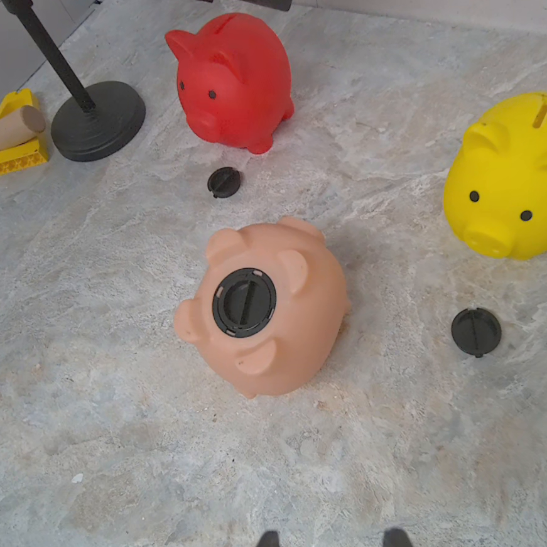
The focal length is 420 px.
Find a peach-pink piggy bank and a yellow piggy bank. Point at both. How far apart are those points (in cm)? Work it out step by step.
Peach-pink piggy bank: pixel (262, 310), depth ≈ 27.0 cm
Yellow piggy bank: pixel (520, 176), depth ≈ 28.3 cm
Difference across the image ≈ 19.0 cm
Depth difference = 28.3 − 27.0 = 1.3 cm
Distance = √(difference across the image² + depth difference²) = √(19.0² + 1.3²) = 19.0 cm
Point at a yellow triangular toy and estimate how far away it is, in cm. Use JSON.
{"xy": [9, 162], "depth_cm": 51.0}
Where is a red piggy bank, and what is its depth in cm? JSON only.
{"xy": [237, 80], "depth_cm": 38.8}
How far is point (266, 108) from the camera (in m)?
0.421
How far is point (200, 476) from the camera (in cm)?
32.4
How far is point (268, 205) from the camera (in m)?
0.432
